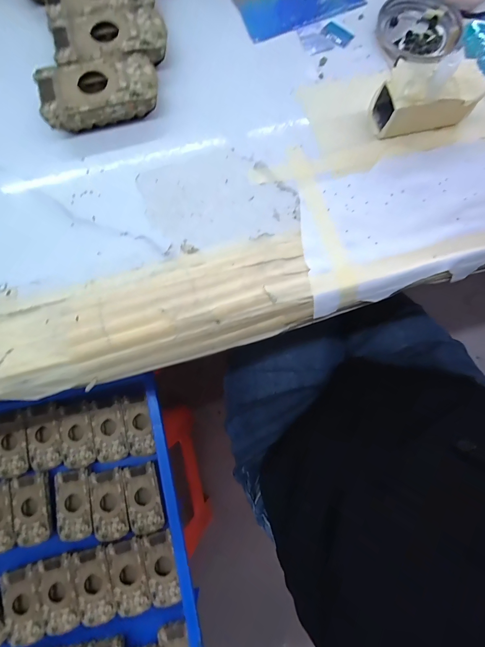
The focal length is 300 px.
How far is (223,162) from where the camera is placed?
0.265 meters

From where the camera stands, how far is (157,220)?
0.838 feet

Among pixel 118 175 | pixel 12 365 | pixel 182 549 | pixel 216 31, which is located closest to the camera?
pixel 12 365

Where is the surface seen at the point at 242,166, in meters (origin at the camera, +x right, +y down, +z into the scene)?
(0.000, -0.137, 0.266)

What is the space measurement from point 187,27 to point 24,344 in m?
0.332

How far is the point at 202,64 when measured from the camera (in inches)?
11.38

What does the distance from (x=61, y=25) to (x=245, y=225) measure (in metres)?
0.236

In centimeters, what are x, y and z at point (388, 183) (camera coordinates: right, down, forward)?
(12.6, -12.1, 26.2)

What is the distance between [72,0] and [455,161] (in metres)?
0.366

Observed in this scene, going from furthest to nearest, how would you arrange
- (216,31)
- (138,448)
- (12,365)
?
(138,448) → (216,31) → (12,365)

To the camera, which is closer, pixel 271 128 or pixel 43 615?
pixel 271 128

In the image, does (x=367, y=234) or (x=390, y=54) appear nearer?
(x=367, y=234)

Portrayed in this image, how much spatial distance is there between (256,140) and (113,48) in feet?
0.472

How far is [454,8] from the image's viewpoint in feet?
0.960

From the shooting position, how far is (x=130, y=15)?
0.877ft

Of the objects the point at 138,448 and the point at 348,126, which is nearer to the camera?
the point at 348,126

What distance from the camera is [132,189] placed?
261 millimetres

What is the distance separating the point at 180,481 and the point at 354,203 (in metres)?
0.730

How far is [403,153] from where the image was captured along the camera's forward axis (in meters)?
0.269

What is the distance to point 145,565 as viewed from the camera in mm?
438

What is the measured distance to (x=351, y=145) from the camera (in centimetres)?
27.3

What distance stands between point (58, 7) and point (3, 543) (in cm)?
65.3

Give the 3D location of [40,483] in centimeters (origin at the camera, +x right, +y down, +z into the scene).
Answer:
(-30.8, 24.5, 46.4)
